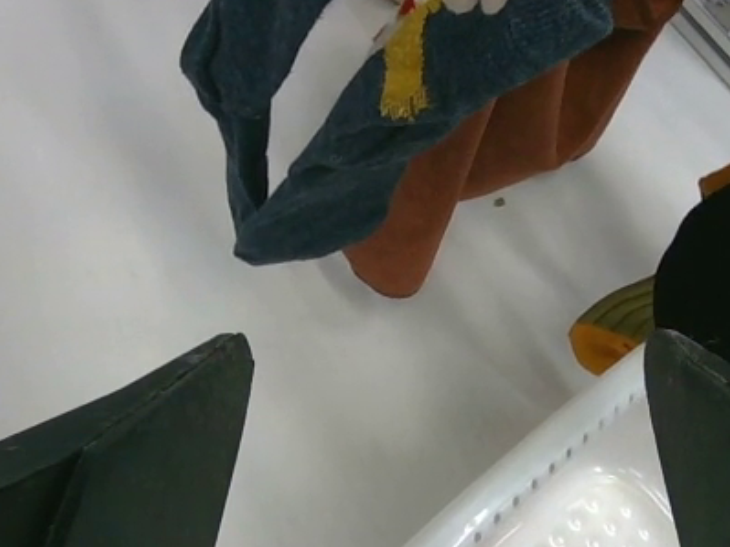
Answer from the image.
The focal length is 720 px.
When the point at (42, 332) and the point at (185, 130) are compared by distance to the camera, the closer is the point at (42, 332).
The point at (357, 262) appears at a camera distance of 17.5 inches.
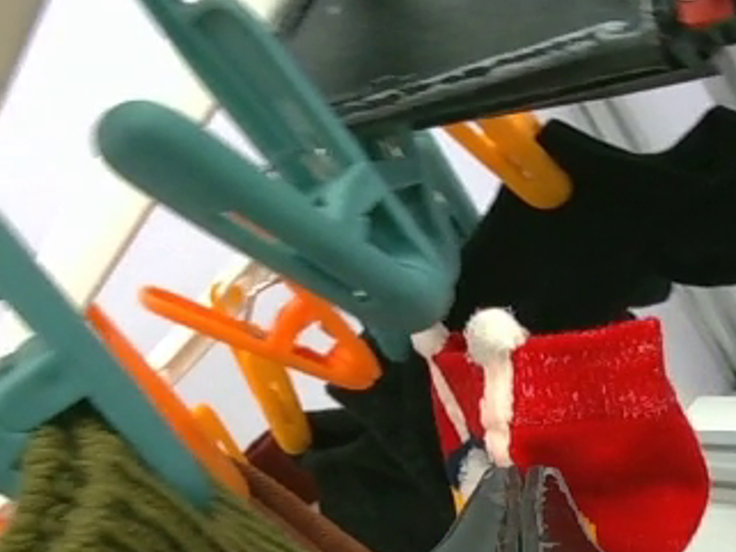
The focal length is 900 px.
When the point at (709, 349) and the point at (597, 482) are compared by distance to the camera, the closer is the point at (597, 482).
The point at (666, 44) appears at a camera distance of 5.4 inches.
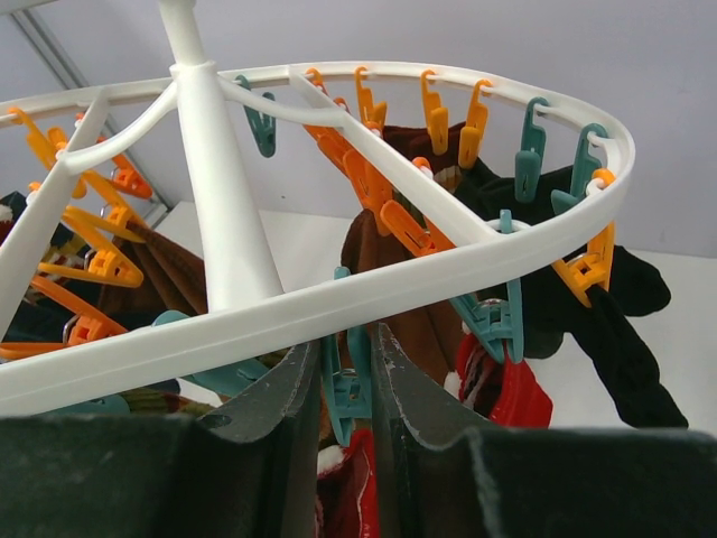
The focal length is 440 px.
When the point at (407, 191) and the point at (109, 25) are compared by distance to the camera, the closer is the point at (407, 191).
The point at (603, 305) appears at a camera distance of 8.3 inches.
